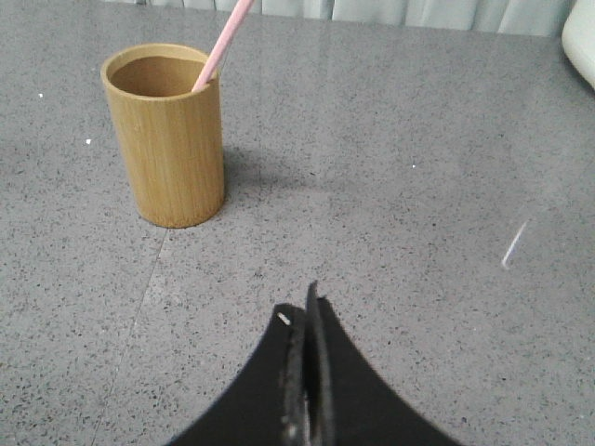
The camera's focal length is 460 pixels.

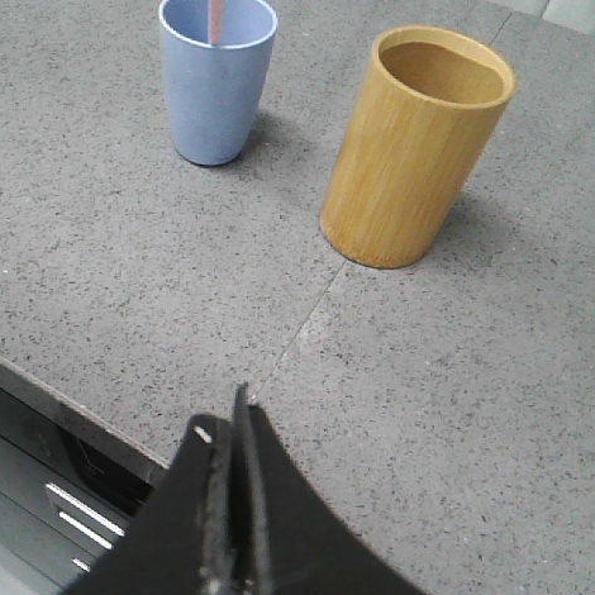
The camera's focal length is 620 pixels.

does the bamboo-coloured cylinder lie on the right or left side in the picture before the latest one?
Left.
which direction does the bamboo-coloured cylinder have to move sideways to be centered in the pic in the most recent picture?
Left.
